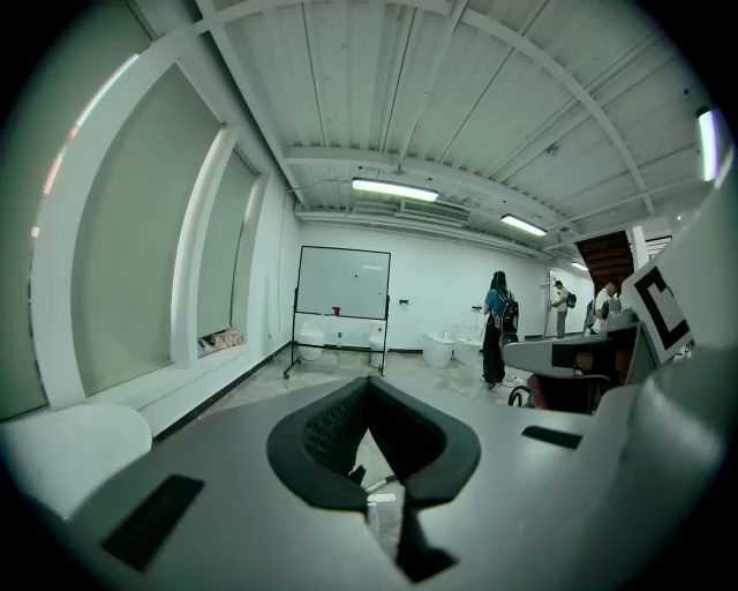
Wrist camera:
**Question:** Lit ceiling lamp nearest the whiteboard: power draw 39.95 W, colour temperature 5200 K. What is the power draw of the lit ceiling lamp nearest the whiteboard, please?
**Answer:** The lamp's power draw is 39.95 W.

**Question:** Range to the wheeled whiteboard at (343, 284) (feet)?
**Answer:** Approx. 7.8 ft.

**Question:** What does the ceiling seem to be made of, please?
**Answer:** Corrugated metal, painted white

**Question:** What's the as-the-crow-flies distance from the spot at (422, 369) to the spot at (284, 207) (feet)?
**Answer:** Approx. 11.9 ft.

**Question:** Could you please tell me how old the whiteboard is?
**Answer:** I'm sorry, but the whiteboard's age can't be determined from this photo.

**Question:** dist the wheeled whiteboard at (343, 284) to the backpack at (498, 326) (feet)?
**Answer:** Approx. 7.4 ft.

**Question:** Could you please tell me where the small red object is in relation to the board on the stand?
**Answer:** The small red object is at the bottom edge of the board.

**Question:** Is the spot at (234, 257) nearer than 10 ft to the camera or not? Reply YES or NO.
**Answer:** YES.

